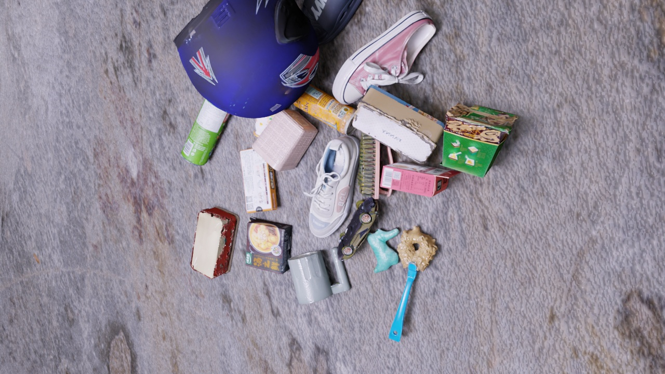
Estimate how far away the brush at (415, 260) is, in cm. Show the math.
Edge pixels: (431, 236), (388, 337)
Real size across the view ~ 23.0 cm
Size in pixels = sqrt((431 - 388)**2 + (337 - 236)**2) = 110 px
Focal length ~ 480 px
Depth = focal length * real size / size in pixels = 480 * 23.0 / 110 = 100.4 cm
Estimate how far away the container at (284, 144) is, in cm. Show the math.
Edge pixels: (304, 116), (268, 164)
Real size across the view ~ 13.2 cm
Size in pixels = sqrt((304 - 268)**2 + (164 - 116)**2) = 60 px
Depth = focal length * real size / size in pixels = 480 * 13.2 / 60 = 105.6 cm
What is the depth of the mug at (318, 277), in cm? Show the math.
Edge pixels: (293, 283), (344, 266)
Real size across the view ~ 12.3 cm
Size in pixels = sqrt((344 - 293)**2 + (283 - 266)**2) = 54 px
Depth = focal length * real size / size in pixels = 480 * 12.3 / 54 = 109.3 cm
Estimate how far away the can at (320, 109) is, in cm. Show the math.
Edge pixels: (299, 97), (350, 124)
Real size across the view ~ 12.4 cm
Size in pixels = sqrt((350 - 299)**2 + (124 - 97)**2) = 58 px
Depth = focal length * real size / size in pixels = 480 * 12.4 / 58 = 102.6 cm
